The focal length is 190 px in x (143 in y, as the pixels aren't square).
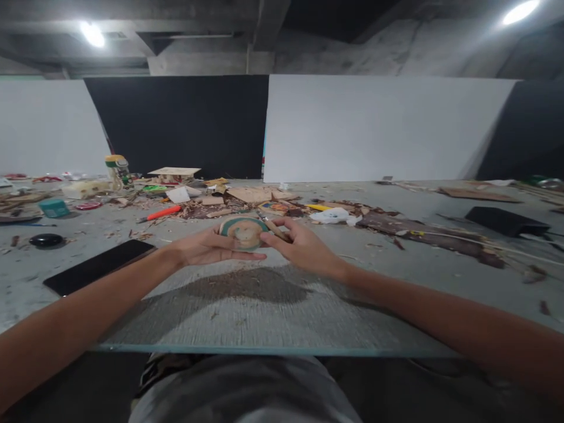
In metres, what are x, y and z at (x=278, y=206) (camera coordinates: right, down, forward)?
(-0.013, -0.020, 0.608)

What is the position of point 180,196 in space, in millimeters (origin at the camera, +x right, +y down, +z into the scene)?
(-373, -77, 626)

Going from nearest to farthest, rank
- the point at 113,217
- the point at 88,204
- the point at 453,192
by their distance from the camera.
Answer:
the point at 113,217
the point at 88,204
the point at 453,192

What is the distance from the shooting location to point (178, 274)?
0.291 meters

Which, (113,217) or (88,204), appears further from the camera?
(88,204)

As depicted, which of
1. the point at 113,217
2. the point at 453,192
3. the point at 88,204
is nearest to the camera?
the point at 113,217

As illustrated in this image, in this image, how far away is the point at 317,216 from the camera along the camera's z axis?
0.586m

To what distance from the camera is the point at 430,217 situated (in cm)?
67.2

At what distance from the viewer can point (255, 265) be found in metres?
0.347

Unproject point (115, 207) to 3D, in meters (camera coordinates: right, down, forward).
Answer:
(-0.573, -0.020, 0.530)

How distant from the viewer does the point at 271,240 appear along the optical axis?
279mm

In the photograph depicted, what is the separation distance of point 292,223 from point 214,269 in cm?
17.6

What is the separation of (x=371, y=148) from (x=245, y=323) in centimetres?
119.7

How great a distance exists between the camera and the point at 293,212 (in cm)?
58.1

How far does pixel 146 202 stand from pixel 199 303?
0.559 meters

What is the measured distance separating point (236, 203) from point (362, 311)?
0.487 meters

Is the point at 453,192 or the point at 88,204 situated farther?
the point at 453,192

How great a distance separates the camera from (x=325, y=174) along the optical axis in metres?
1.092

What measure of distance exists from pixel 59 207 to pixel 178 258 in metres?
0.566

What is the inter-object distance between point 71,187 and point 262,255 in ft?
2.832

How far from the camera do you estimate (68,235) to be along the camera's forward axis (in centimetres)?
34.7

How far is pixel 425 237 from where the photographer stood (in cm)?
52.8
